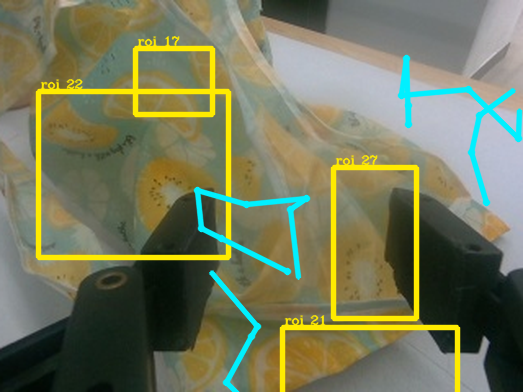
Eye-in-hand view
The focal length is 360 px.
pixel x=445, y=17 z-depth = 57 inches
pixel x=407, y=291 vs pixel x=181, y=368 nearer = Pixel x=407, y=291
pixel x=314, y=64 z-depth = 18 inches
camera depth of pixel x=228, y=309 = 8 inches
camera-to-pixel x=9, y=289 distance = 9 inches
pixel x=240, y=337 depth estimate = 8 inches
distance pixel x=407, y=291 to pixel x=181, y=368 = 5 inches
